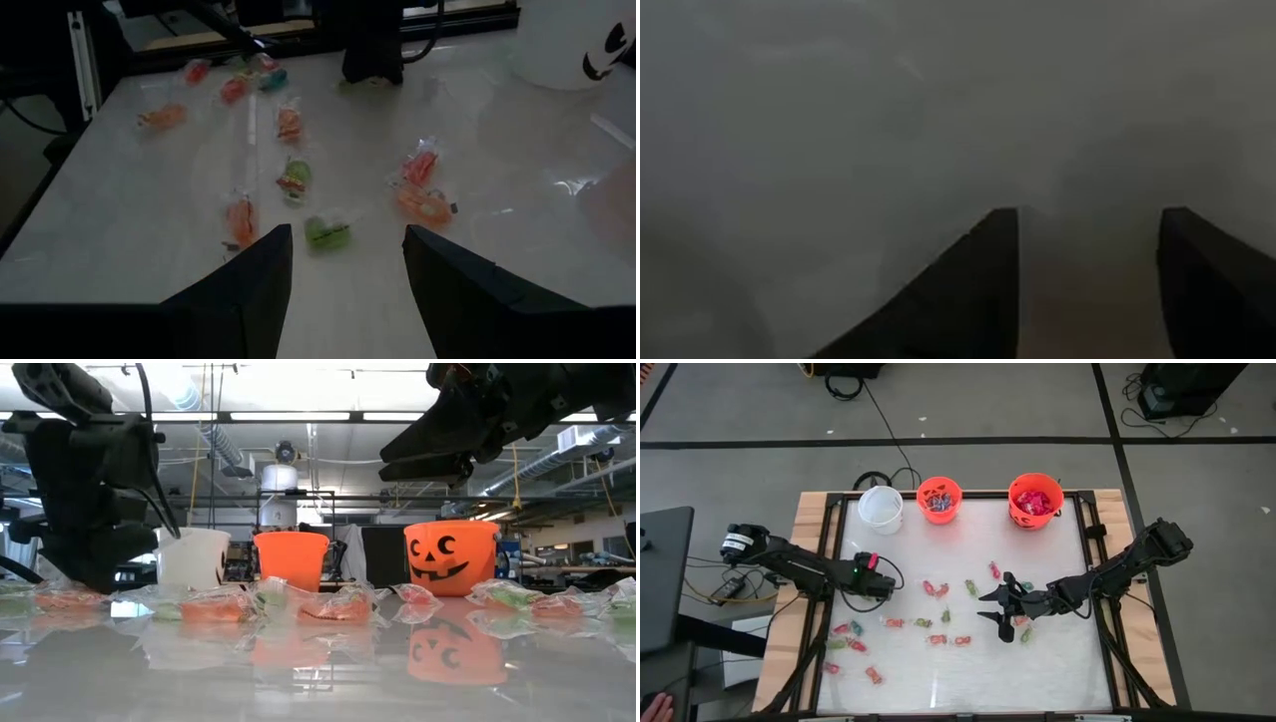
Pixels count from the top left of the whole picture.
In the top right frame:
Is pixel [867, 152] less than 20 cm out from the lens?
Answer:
yes
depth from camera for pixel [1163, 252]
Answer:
9.6 cm
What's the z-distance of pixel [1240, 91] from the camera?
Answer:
10.0 cm
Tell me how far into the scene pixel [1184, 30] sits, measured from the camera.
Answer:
10.2 cm
